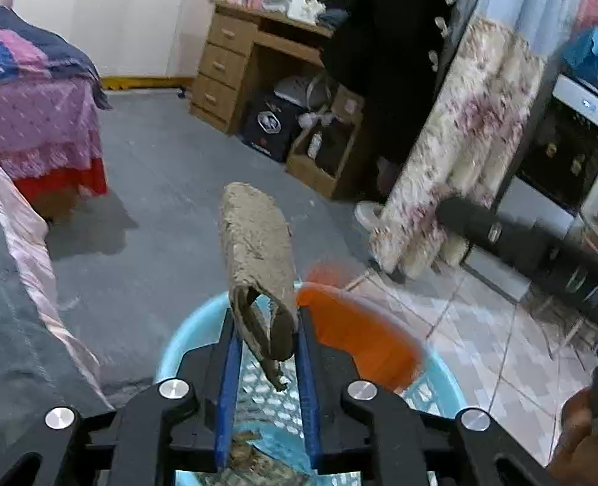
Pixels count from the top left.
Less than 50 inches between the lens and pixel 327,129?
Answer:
No.
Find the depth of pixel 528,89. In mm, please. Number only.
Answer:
1075
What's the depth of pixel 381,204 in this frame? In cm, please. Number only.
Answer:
178.6
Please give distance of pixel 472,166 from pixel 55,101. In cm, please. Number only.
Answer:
121.0
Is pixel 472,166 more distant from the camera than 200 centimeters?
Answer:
No.
